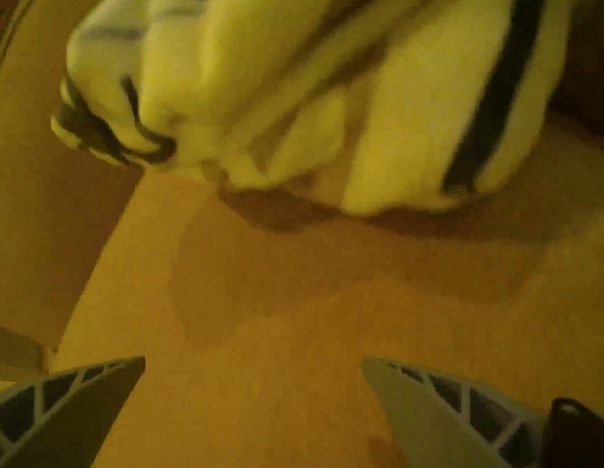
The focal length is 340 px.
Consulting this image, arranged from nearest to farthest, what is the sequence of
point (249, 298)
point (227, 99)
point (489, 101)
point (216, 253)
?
1. point (489, 101)
2. point (227, 99)
3. point (249, 298)
4. point (216, 253)

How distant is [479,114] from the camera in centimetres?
11.7

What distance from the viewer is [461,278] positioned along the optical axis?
14.9 cm

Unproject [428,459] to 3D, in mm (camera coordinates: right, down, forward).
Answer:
(32, 54, 77)

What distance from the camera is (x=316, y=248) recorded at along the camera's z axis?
0.194m

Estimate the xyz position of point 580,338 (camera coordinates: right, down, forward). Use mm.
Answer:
(105, 37, 117)

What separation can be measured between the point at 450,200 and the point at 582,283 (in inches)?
2.39

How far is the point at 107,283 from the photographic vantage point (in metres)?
0.346

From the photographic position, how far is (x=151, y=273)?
29.1 cm

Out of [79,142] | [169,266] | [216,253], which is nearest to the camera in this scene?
[79,142]

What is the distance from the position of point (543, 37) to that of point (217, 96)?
128mm

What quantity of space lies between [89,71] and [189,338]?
0.581 feet

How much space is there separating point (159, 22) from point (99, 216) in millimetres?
350

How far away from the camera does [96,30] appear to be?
151 mm

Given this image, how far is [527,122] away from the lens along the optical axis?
121 mm

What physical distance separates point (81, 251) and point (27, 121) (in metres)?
0.191

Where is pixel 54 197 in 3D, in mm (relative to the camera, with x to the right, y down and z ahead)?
(-330, -55, 405)

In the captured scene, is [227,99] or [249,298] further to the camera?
[249,298]

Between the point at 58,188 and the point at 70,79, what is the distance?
327mm

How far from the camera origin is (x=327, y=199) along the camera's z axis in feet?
0.581

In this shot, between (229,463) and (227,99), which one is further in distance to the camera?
(229,463)

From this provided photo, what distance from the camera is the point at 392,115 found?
13.2 cm

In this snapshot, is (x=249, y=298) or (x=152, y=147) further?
(x=249, y=298)
